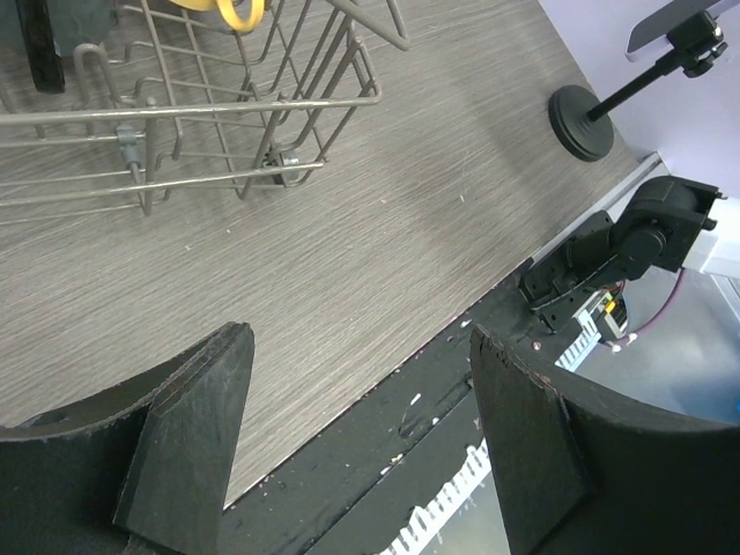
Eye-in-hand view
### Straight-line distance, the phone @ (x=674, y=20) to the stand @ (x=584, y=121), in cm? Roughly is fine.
15 cm

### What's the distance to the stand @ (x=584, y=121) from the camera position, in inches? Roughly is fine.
24 in

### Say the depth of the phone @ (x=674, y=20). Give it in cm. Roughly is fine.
47 cm

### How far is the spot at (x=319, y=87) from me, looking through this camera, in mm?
439 mm

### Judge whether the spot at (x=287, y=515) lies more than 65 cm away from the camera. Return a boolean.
false

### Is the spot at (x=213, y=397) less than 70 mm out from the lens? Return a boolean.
false

